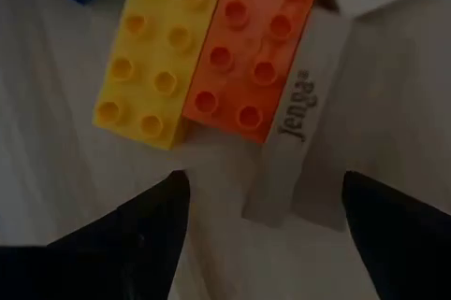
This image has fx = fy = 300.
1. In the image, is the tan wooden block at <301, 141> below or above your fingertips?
above
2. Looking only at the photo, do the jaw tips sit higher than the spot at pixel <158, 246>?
yes
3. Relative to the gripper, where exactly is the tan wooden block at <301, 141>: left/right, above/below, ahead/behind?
1.0 centimeters right, then 1.7 centimeters up, then 0.1 centimeters forward
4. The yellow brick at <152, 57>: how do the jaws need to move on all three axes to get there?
4.3 centimeters left, then 4.4 centimeters up, then 1.5 centimeters forward
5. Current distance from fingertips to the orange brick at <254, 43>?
approximately 5.2 centimeters
